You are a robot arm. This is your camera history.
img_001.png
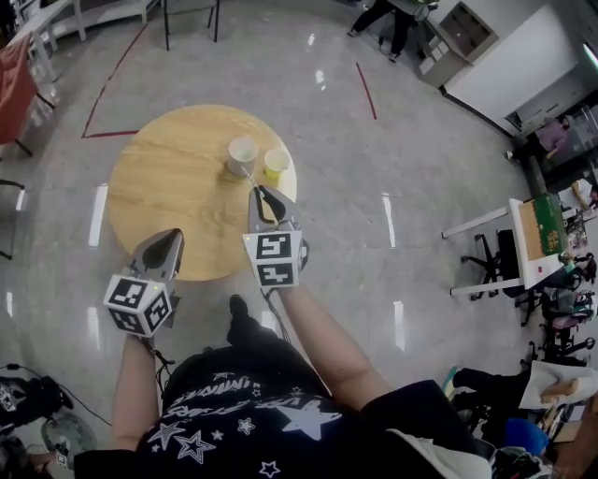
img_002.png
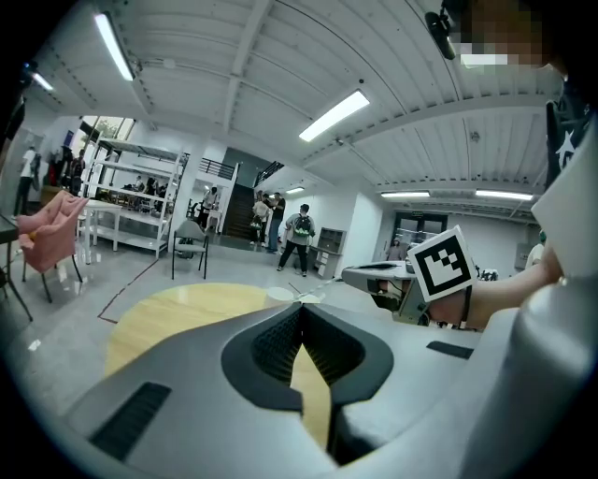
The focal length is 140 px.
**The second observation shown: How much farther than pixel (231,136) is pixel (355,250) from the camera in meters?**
1.2

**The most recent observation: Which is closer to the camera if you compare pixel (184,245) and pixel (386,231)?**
pixel (184,245)

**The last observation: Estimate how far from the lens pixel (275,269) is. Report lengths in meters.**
3.5

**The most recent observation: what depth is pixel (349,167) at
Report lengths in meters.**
3.4

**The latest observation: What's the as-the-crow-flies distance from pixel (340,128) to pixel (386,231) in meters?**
4.0

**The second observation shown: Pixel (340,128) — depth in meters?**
2.1

